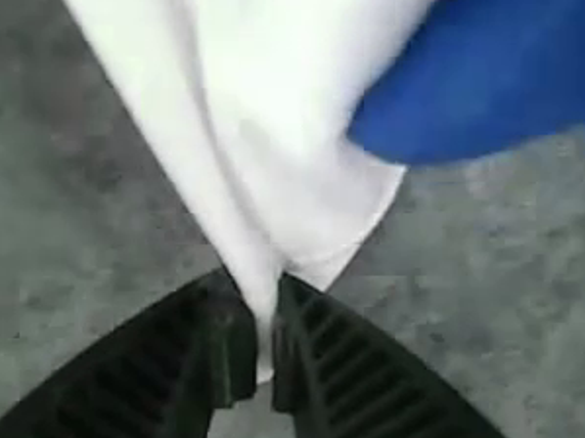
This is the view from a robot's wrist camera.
Seen from the camera, pixel (175, 57) lies at a depth of 11.4 cm.
The camera depth at pixel (505, 276) is 13.8 cm.
As far as I can tell, pixel (98, 245) is 13.6 cm from the camera.
Pixel (47, 268) lies at roughly 13.8 cm from the camera.
The camera's distance to pixel (253, 264) comes out to 12.4 cm.
Pixel (220, 304) is at a depth of 12.0 cm.
